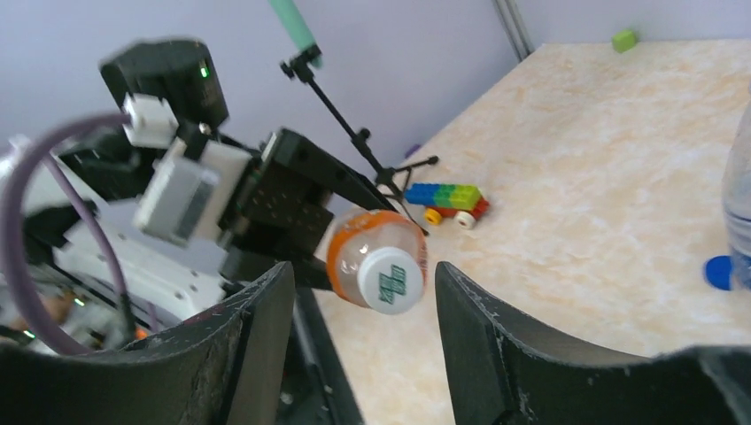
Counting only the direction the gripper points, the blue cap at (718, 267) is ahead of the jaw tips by 99 mm.
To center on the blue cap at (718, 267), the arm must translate right.
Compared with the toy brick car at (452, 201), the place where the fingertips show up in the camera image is lower.
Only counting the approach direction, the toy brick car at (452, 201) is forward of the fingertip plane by 296 mm.
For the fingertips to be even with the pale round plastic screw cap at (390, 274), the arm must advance 12 mm.
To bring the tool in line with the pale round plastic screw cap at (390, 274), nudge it right.
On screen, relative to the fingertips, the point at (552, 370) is lower.
